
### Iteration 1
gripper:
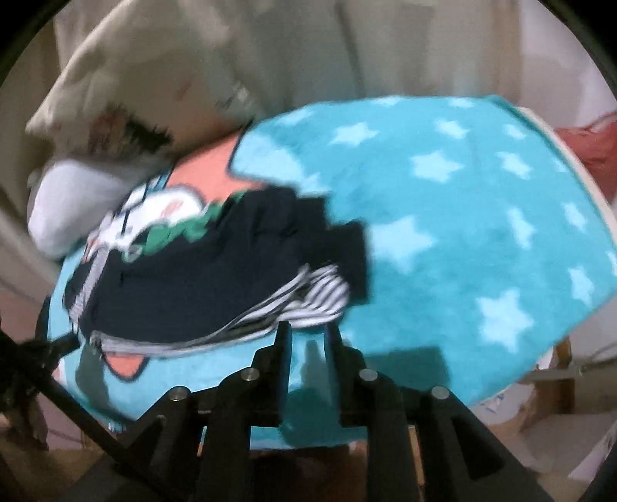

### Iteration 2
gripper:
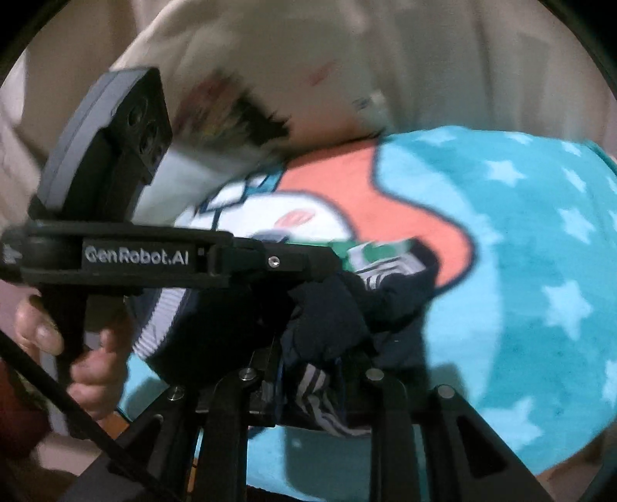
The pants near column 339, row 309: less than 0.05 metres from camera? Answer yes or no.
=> no
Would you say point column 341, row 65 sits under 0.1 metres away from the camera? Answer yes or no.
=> no
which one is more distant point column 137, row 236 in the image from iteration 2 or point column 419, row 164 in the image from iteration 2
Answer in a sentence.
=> I'd go with point column 419, row 164 in the image from iteration 2.
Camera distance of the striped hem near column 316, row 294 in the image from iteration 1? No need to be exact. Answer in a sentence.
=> It's about 0.16 metres away.
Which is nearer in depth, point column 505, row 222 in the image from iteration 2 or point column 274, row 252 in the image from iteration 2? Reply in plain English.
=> Point column 274, row 252 in the image from iteration 2, by the look of it.
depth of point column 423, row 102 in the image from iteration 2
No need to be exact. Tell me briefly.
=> Somewhere near 0.24 metres.
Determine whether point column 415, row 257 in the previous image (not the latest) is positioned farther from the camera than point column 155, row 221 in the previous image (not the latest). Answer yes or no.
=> no
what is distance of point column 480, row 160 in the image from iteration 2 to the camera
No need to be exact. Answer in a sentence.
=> It's roughly 0.21 metres from the lens.
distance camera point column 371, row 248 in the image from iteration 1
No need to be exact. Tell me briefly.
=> Estimated at 0.19 metres.
